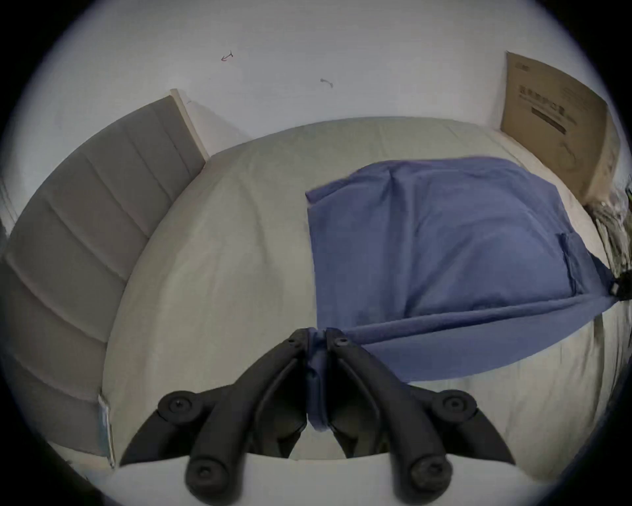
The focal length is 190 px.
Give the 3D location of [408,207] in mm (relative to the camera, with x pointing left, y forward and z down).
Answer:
(-132, 241, -66)

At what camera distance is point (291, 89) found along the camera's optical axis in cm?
52.1

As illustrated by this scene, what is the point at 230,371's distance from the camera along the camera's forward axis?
0.536 feet

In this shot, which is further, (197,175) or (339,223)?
(197,175)

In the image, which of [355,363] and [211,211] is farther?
[211,211]

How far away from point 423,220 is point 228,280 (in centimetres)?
27.9

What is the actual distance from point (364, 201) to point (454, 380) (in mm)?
254

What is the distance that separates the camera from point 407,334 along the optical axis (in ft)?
0.46

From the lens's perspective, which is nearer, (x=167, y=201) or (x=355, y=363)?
(x=355, y=363)

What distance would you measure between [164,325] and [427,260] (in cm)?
37.5

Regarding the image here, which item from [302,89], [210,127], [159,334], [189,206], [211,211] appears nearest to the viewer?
[159,334]

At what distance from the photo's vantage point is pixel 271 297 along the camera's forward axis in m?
0.21

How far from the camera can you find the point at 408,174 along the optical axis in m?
0.29

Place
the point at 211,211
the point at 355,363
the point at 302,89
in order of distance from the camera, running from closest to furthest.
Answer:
the point at 355,363, the point at 211,211, the point at 302,89

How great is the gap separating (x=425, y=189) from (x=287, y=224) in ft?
0.76

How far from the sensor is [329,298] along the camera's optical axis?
194mm

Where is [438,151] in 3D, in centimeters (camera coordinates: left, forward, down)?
(-30.9, 36.0, -25.9)

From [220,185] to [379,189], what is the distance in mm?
399

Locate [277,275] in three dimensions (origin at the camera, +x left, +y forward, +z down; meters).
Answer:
(0.048, 0.228, 0.027)

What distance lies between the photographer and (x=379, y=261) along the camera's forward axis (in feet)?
0.67

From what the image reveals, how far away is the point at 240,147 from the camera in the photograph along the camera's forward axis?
64.1 centimetres

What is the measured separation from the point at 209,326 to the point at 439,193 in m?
0.39

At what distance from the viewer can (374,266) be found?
203 millimetres
